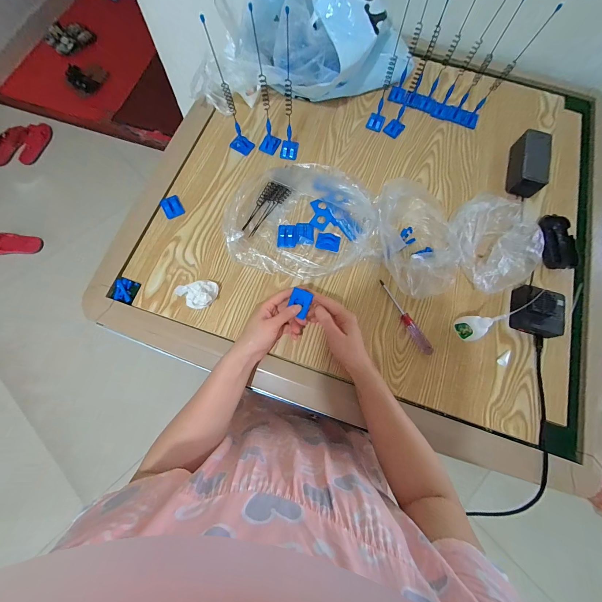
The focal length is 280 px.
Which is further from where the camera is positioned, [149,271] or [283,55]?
[283,55]

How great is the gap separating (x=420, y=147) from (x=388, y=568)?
0.71 m

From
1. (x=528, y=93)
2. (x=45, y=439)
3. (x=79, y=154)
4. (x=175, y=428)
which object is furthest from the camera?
(x=79, y=154)

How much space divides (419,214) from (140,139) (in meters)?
1.74

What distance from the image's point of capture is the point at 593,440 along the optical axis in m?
0.47

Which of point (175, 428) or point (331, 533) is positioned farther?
point (175, 428)

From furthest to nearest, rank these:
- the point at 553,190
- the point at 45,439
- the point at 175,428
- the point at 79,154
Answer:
the point at 79,154
the point at 45,439
the point at 553,190
the point at 175,428

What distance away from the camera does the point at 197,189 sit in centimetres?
56.8

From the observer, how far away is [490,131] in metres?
0.63

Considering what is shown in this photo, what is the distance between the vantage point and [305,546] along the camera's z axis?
25.4 centimetres

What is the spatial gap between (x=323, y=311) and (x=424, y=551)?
29.1 cm

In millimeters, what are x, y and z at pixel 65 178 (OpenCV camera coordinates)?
(-1332, -693, 1604)

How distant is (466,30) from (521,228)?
0.39 metres

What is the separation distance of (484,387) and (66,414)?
1.45 m

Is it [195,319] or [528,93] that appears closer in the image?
[195,319]

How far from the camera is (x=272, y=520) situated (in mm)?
273

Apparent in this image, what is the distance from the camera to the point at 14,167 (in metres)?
1.52

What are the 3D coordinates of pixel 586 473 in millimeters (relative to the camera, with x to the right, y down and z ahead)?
(451, 272, 446)

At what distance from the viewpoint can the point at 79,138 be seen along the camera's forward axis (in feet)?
5.22

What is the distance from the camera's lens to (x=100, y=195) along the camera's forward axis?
167.0 cm

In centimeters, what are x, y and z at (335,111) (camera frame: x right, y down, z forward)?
(7.9, -43.4, 64.0)

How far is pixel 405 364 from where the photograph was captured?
1.589 feet

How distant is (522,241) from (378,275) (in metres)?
0.27
